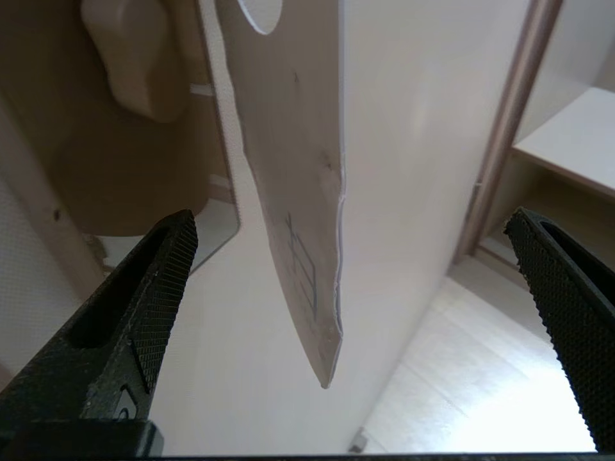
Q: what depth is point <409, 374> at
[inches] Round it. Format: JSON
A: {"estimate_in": 41}
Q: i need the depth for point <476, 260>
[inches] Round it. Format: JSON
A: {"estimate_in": 50}
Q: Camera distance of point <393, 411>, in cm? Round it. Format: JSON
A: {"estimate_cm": 98}
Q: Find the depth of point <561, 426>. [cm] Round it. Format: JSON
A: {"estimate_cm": 95}
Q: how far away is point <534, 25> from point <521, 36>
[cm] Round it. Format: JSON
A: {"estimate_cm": 3}
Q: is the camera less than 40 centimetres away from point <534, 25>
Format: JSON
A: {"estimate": false}
